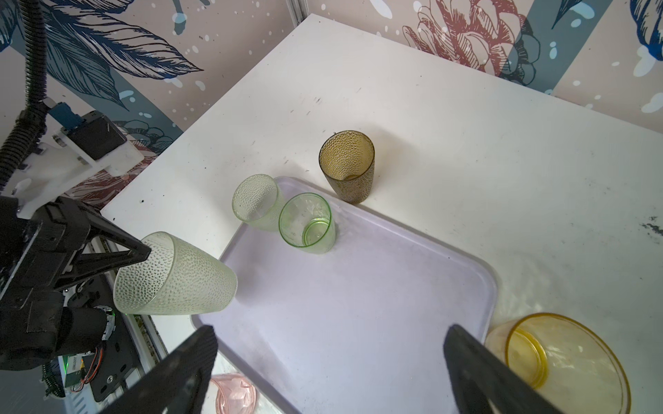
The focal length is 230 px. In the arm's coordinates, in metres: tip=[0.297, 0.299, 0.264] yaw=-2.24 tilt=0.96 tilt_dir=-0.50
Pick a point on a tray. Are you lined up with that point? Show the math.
Tray: pixel (332, 325)
Where the gripper would land if lowered straight down: (371, 332)
Offset right in the image ≈ -0.052 m
Offset up in the image ≈ 0.008 m
Image right, in the arm's axes = (cos(yaw), sin(yaw)) = (cos(-2.24), sin(-2.24)) = (-0.620, -0.784)
Image up, in the arm's axes = (-sin(yaw), cos(yaw)) = (0.784, -0.620)
Move = offset right * image right + offset up * image up = -0.052 * (-0.620, -0.784) + 0.008 * (0.784, -0.620) = (0.039, 0.036) m
Target = tip + move = (0.297, 0.299) + (0.039, 0.036) = (0.336, 0.335) m
Distance to move = sqrt(0.039^2 + 0.036^2) = 0.053 m
Lined up (within 0.02 m)? 0.053 >= 0.02, so no
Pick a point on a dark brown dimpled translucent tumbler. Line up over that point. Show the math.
Dark brown dimpled translucent tumbler: pixel (346, 158)
Where the gripper would land if lowered straight down: (371, 332)
Offset right in the image ≈ -0.017 m
Offset up in the image ≈ 0.233 m
Image right, in the arm's axes = (cos(yaw), sin(yaw)) = (cos(-2.24), sin(-2.24)) = (-0.620, -0.784)
Image up, in the arm's axes = (-sin(yaw), cos(yaw)) = (0.784, -0.620)
Move = offset right * image right + offset up * image up = -0.017 * (-0.620, -0.784) + 0.233 * (0.784, -0.620) = (0.193, -0.131) m
Target = tip + move = (0.297, 0.299) + (0.193, -0.131) = (0.490, 0.168) m
Distance to move = sqrt(0.193^2 + (-0.131)^2) = 0.233 m
Lined up to begin with (within 0.02 m)? 0.233 >= 0.02, so no
